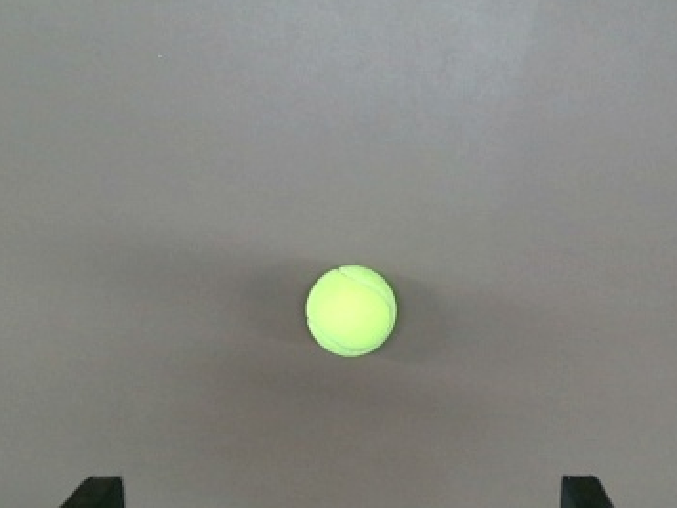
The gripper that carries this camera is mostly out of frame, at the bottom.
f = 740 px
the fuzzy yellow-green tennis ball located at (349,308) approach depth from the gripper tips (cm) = 33.1
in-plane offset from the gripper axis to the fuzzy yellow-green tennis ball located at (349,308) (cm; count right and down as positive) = -1.8, 3.1
